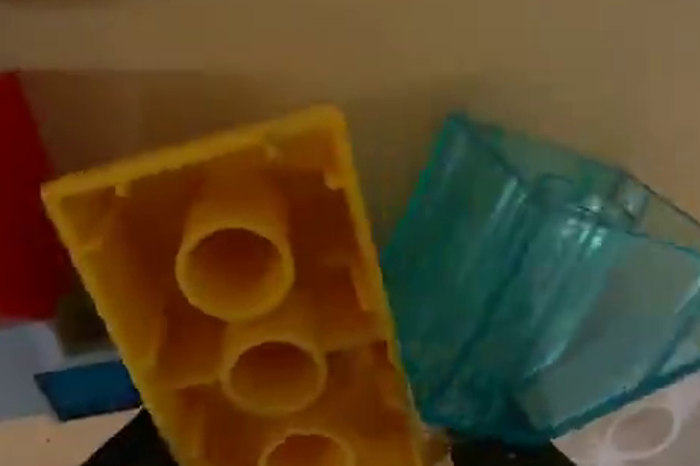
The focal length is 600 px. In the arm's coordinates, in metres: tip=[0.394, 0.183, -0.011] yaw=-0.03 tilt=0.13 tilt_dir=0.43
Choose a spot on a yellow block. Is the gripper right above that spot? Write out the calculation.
Yellow block: pixel (357, 401)
Where the gripper would land: (325, 415)
Gap right in the image ≈ 0.003 m
Gap up in the image ≈ 0.013 m
Image right, in the arm's axes = (cos(yaw), sin(yaw)) = (cos(-0.03), sin(-0.03)) = (1.000, -0.030)
Image up, in the arm's axes = (-sin(yaw), cos(yaw)) = (0.030, 1.000)
Move = gap right × image right + gap up × image up = 0.003 × (1.000, -0.030) + 0.013 × (0.030, 1.000) = (0.003, 0.013) m
New position = tip + move = (0.394, 0.183) + (0.003, 0.013) = (0.397, 0.196) m
Length of the move = √(0.003² + 0.013²) = 0.013 m
Lined up (within 0.02 m)? 0.013 < 0.02, so yes
